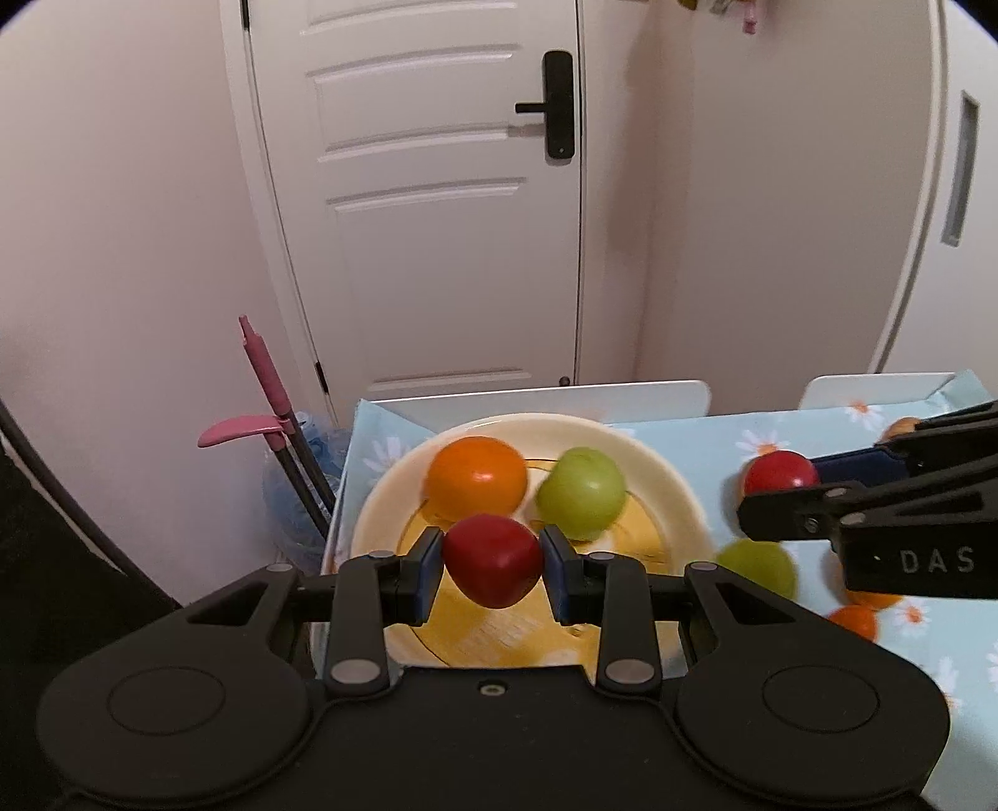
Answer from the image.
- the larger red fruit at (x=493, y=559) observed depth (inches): 5.3
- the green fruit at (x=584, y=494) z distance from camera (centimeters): 24.7
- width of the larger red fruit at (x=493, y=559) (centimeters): 3.1
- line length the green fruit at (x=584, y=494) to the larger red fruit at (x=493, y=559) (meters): 0.123
